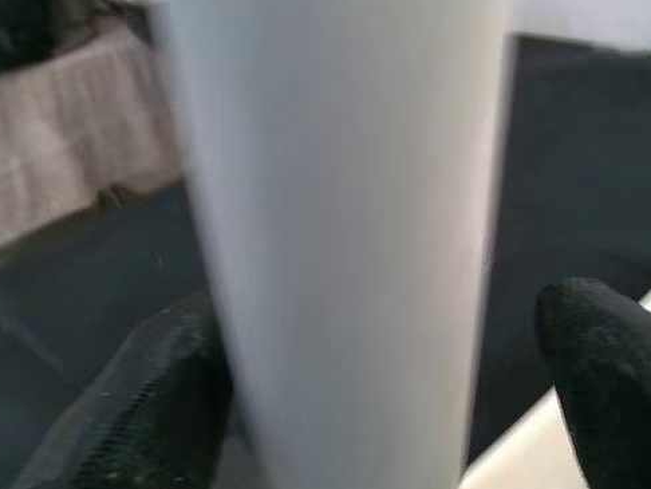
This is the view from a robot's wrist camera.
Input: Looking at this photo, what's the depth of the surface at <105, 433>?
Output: about 6.1 cm
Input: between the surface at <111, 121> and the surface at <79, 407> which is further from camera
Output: the surface at <111, 121>
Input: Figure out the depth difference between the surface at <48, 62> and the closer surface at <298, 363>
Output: about 66.3 cm
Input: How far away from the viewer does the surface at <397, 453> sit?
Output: about 8.1 cm
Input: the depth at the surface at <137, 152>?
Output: about 84.6 cm
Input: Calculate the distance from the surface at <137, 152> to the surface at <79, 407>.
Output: about 83.8 cm
